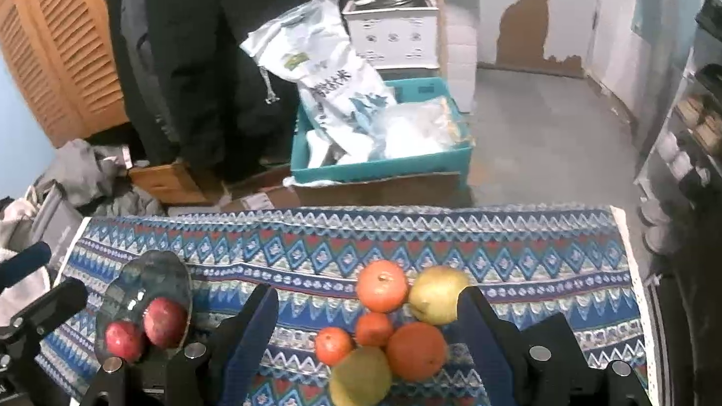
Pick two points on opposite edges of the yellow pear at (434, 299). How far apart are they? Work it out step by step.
Physical span: about 6.8 cm
Endpoints: (425, 322), (448, 266)
Span in pixels = sqrt((448 - 425)^2 + (322 - 266)^2) = 61 px
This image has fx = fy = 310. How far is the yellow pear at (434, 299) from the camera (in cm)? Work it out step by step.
Depth = focal length * physical span / span in pixels = 310 * 6.8 / 61 = 34.6 cm
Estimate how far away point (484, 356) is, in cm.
7.9
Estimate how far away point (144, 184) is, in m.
0.94
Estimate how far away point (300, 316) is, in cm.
37.6
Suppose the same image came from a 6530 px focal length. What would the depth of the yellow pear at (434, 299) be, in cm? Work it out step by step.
Depth = focal length * physical span / span in pixels = 6530 * 6.8 / 61 = 727.9 cm
